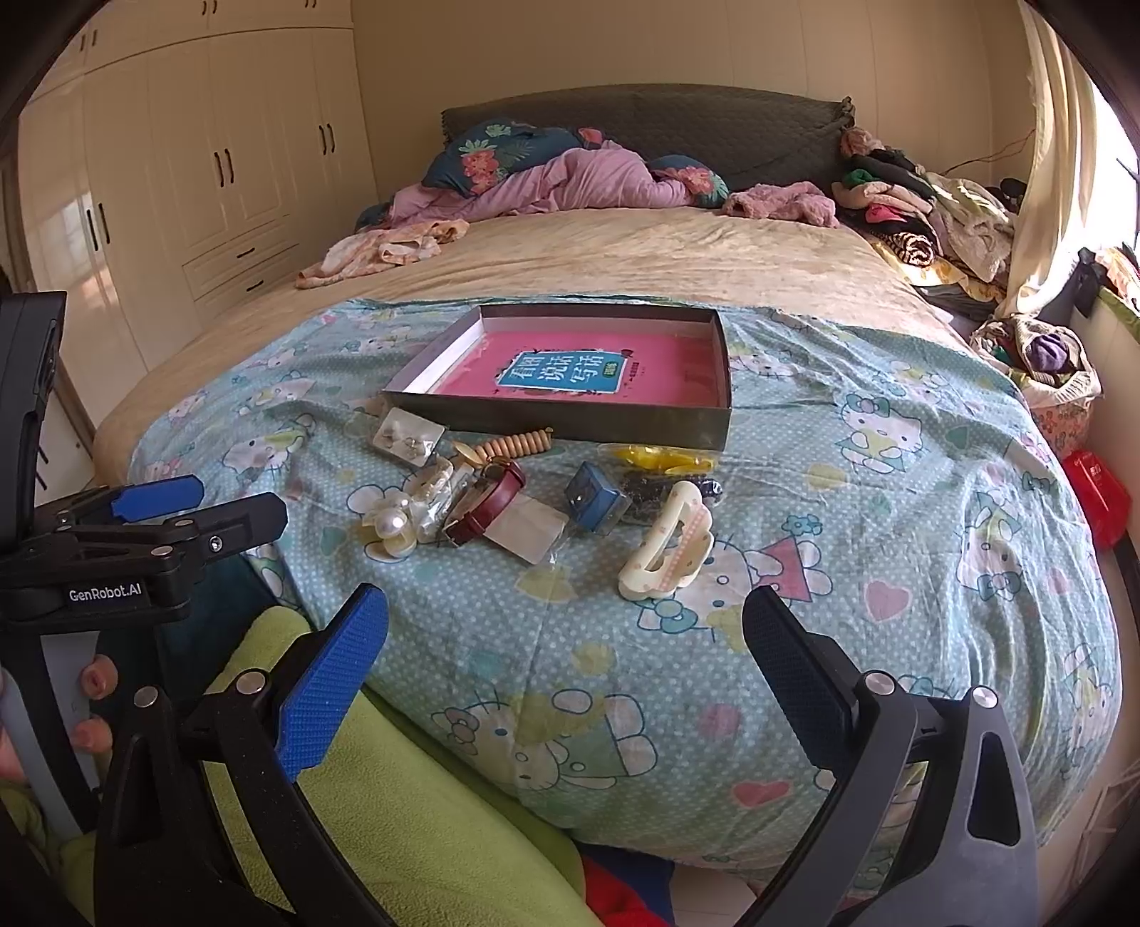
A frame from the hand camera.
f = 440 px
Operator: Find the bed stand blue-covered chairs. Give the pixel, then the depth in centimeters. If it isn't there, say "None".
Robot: None
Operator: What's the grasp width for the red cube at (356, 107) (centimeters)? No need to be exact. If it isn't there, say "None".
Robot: None
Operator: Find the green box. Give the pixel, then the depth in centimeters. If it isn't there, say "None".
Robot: None
